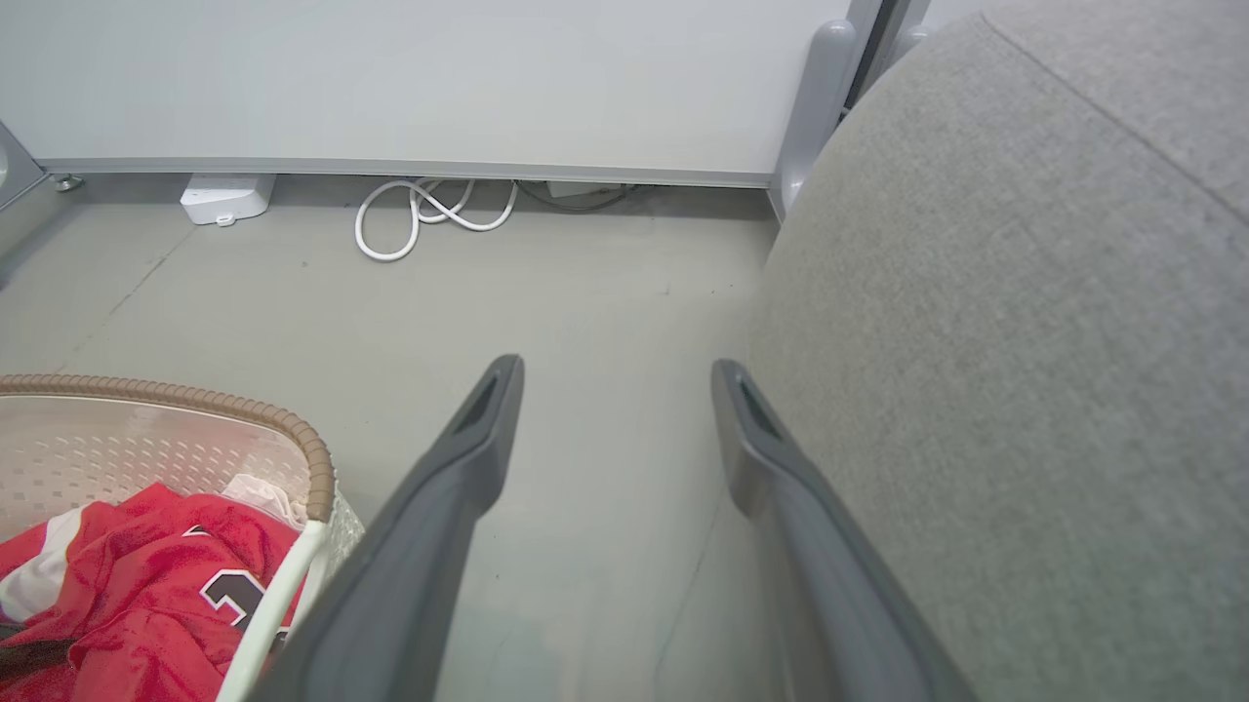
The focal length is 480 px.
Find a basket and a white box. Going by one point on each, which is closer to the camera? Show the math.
Basket: at (101, 435), depth ≈ 29.1 cm
White box: at (227, 196), depth ≈ 58.5 cm
Comparison: 29.1 < 58.5
Closer to the camera: basket
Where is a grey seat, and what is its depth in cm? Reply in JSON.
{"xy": [999, 364], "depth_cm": 11.8}
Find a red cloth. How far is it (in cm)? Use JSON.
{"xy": [171, 557], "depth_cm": 25.3}
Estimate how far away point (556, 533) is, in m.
0.37
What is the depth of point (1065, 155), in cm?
12.1
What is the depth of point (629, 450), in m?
0.42
